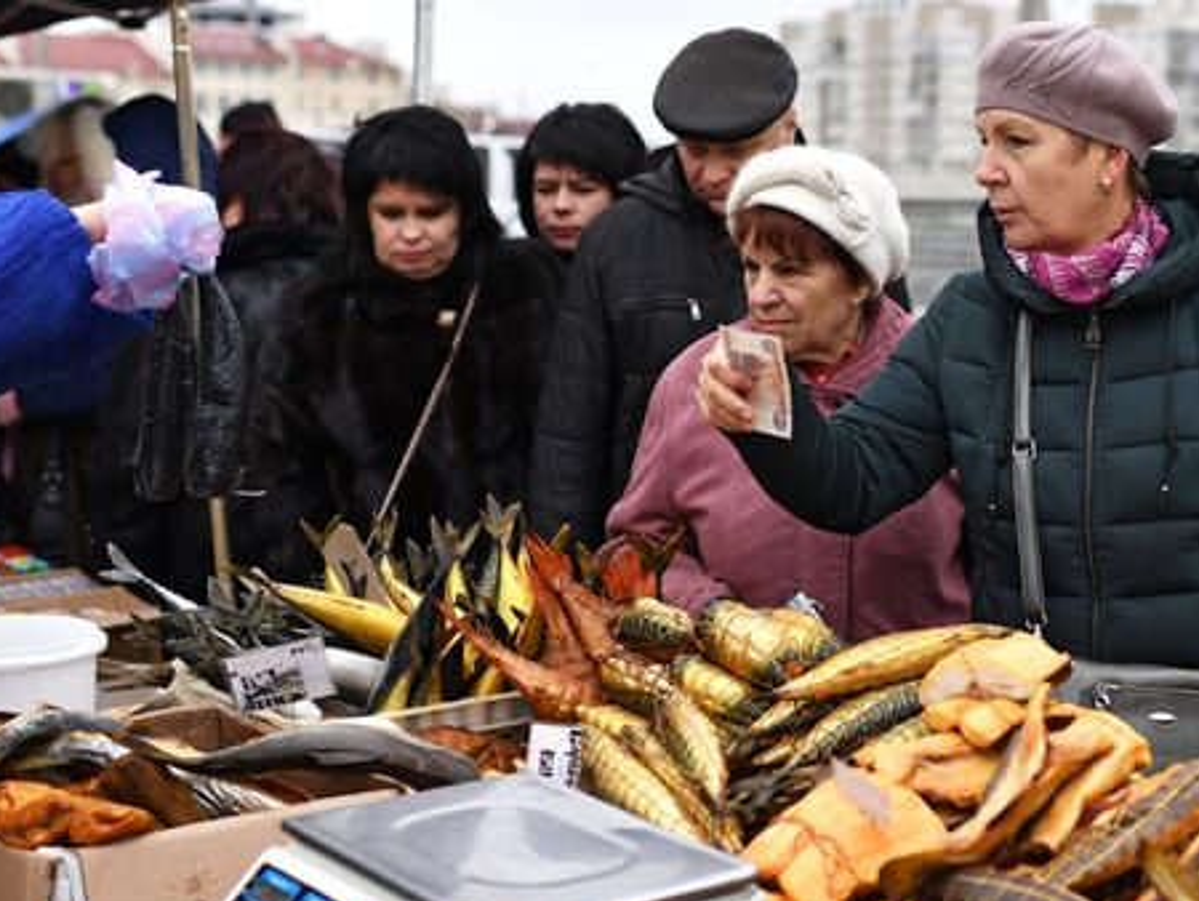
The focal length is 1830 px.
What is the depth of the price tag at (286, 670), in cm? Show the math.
Edge pixels: (227, 685), (329, 664)
Actual size ≈ 14.3 cm
Apparent size = sqrt((329 - 227)^2 + (685 - 664)^2) = 104 px
Distance from the camera = focal length * actual size / apparent size = 1830 * 14.3 / 104 = 251.6 cm
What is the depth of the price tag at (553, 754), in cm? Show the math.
Edge pixels: (558, 723), (558, 782)
Actual size ≈ 7.4 cm
Apparent size = 782 - 723 = 59 px
Distance from the camera = focal length * actual size / apparent size = 1830 * 7.4 / 59 = 229.5 cm
